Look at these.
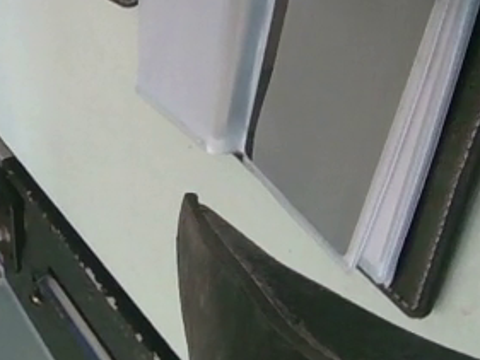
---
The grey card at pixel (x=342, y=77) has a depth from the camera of 0.210 m.
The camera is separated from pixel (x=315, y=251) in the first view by 0.258 m.
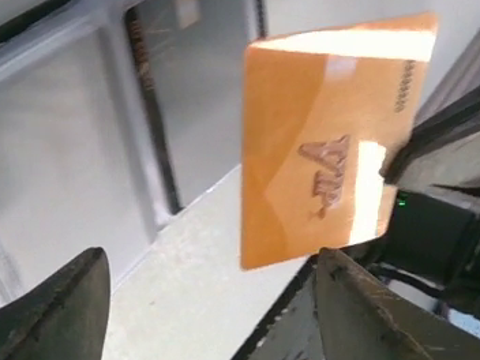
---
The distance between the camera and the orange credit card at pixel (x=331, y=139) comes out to 0.169 m.
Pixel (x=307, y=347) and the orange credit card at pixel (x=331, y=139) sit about 0.302 m from each other.
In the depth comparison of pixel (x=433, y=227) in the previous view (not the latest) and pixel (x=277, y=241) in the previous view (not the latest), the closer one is pixel (x=433, y=227) in the previous view (not the latest).
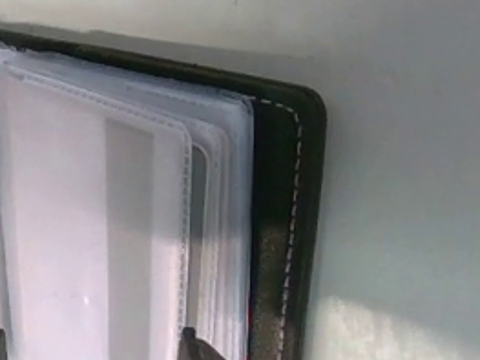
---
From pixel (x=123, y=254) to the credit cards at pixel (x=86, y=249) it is 0.011 m.
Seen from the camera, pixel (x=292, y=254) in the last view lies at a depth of 0.148 m.
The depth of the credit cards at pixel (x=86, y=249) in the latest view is 0.173 m.
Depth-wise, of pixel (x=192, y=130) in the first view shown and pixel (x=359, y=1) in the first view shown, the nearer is pixel (x=359, y=1) in the first view shown.
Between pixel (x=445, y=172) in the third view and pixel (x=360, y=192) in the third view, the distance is 0.016 m.
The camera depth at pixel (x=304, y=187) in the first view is 0.235 m.
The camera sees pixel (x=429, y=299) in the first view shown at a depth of 0.216 m.
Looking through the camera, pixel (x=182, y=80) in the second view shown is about 0.201 m away.
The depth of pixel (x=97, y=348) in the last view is 0.183 m.
